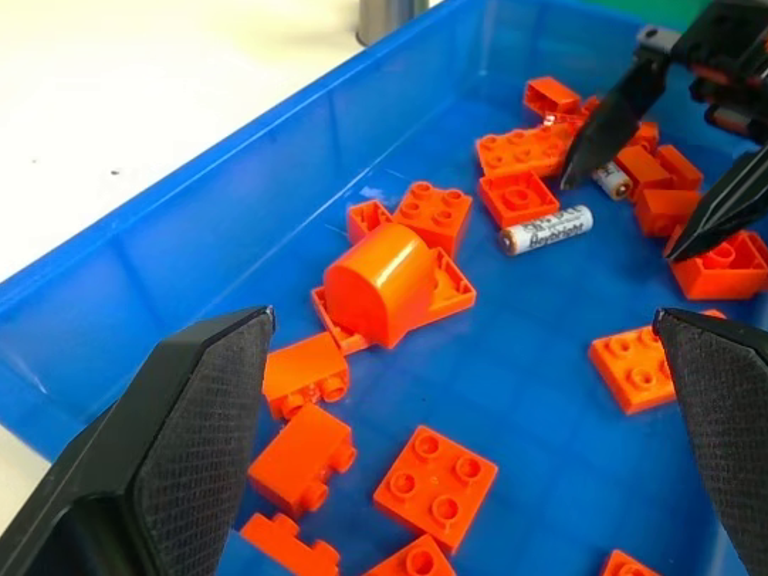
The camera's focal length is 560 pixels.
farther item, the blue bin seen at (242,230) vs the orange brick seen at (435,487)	The blue bin.
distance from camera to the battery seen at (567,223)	263 mm.
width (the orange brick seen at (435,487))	30 mm.
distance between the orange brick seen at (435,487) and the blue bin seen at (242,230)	131 mm.
